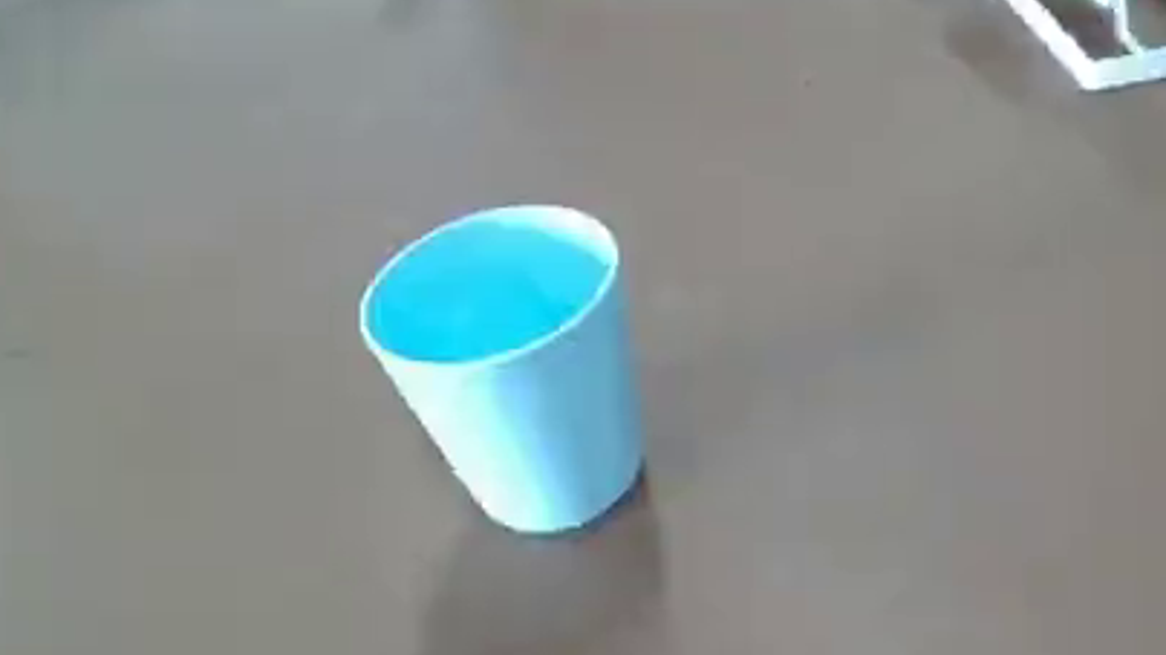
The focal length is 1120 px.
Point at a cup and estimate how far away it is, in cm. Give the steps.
Location: (497, 318)
Edge pixels: (480, 214), (521, 528)
Size in the image = sqrt((521 - 480)^2 + (528 - 214)^2) = 317 px
True size: about 10.0 cm
Distance = focal length * true size / size in the image = 1120 * 10.0 / 317 = 35.3 cm
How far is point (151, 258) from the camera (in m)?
0.535
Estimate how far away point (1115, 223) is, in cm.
43.4
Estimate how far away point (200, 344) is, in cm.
47.4
